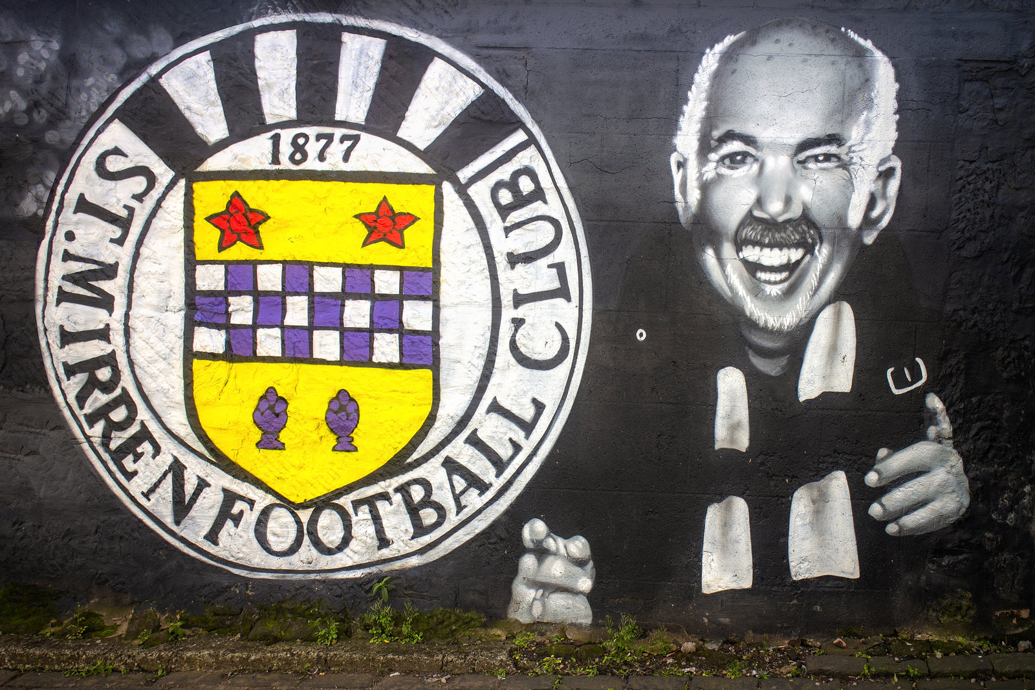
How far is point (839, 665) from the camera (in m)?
2.711
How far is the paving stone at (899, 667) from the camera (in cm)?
269.7
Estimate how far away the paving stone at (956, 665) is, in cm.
271.1
